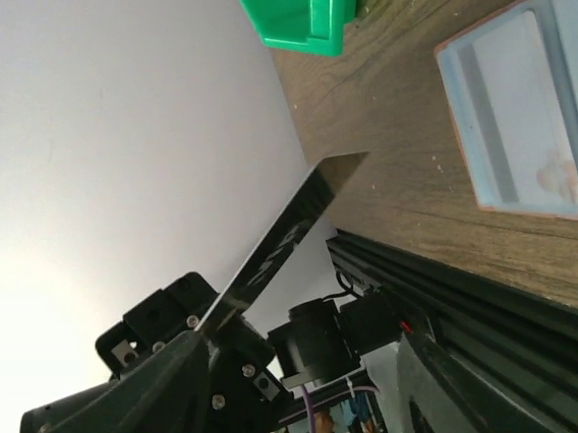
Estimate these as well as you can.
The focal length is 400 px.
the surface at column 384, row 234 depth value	17.7 inches.
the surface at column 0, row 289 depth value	26.9 inches.
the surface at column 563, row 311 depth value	8.5 inches.
